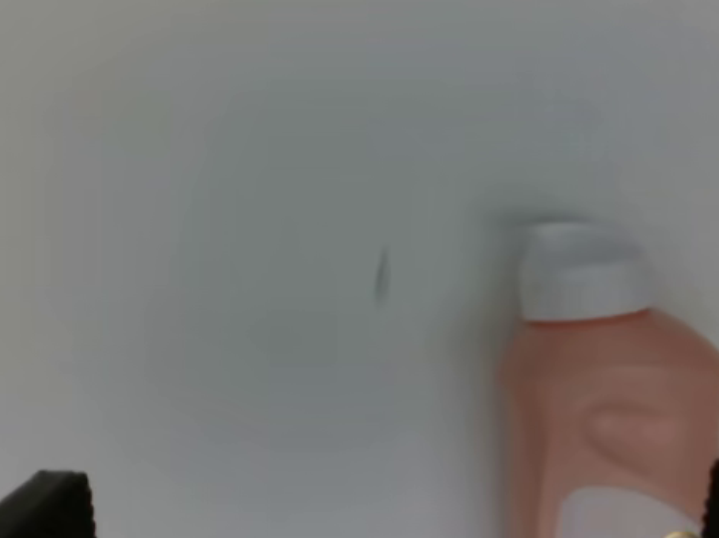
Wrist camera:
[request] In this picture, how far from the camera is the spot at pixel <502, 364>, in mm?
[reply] 217 mm
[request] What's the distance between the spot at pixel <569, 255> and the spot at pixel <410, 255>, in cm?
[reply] 4.1 cm
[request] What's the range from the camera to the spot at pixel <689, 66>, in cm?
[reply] 23.7 cm
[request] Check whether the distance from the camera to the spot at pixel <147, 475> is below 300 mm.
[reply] yes
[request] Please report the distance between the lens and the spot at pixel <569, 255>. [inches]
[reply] 8.4 in
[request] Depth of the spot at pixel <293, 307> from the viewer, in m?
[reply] 0.232 m
